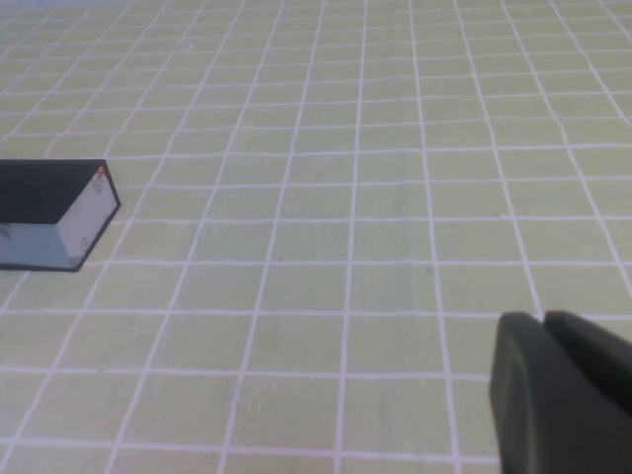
- depth check: the point at [163, 230] vs the point at [341, 431], which is farther
- the point at [163, 230]
- What's the range from the camera to the point at [488, 256]? Roughly is fine. Say it as you would aloud.
- fourteen inches
- what depth is the point at [197, 285] at
Roughly is fine. Say it as you would aloud.
- fourteen inches
